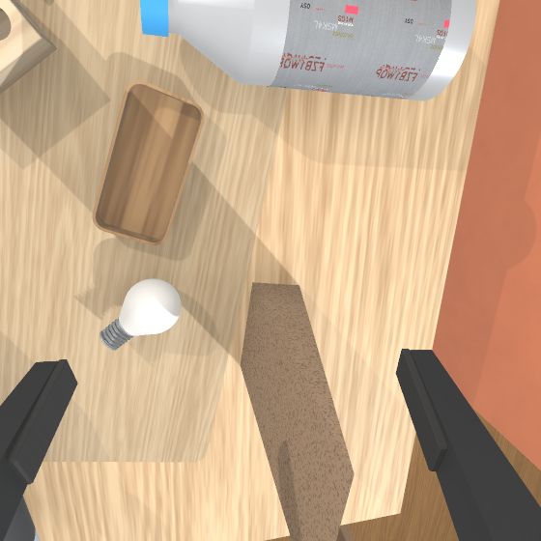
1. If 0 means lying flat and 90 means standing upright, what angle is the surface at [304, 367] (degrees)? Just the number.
90
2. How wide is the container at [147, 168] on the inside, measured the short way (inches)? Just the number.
1.7
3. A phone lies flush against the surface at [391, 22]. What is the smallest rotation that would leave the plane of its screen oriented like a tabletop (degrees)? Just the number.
5
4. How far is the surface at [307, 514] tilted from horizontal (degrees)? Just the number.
90
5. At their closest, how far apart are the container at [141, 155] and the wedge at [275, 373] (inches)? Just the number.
2.9
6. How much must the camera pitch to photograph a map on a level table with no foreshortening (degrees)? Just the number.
24
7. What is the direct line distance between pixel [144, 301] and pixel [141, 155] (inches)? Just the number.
3.7
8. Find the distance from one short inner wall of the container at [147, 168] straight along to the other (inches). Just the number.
3.5
